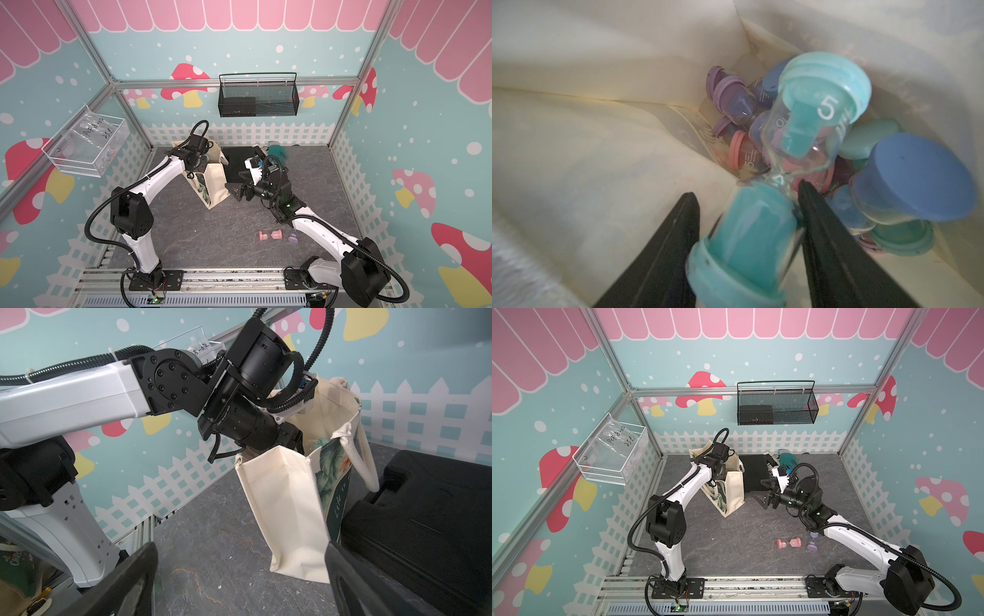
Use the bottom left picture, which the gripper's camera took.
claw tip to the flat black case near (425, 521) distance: 0.33 m
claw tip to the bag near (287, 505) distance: 0.18 m
